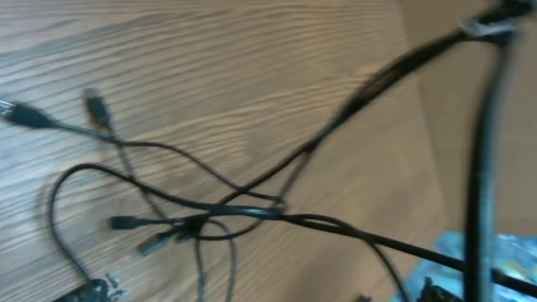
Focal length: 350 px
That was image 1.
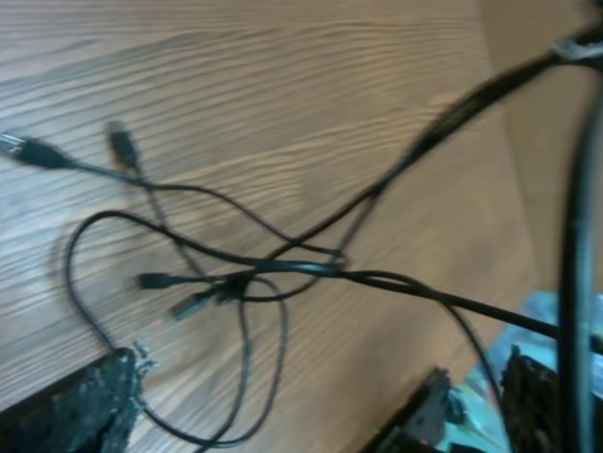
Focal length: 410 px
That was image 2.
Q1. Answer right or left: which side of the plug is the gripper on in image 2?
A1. right

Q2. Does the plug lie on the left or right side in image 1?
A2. left

